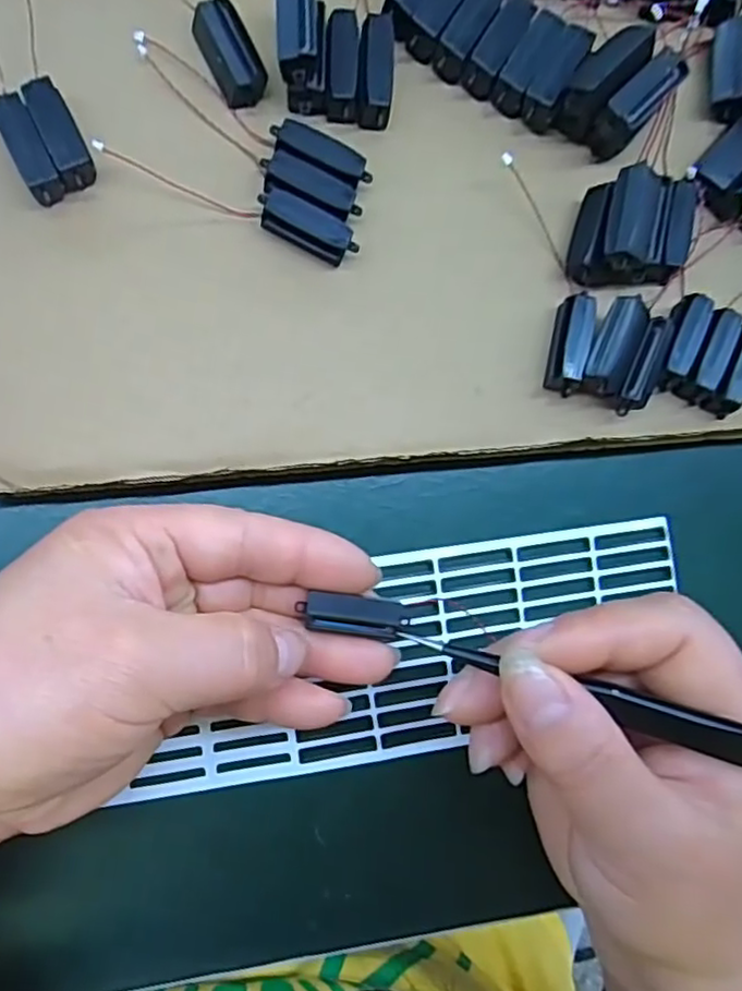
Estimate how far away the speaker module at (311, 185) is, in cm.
20.9
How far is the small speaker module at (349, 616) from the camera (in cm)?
20.0
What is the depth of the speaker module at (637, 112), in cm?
21.5
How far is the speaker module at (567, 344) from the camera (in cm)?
21.8
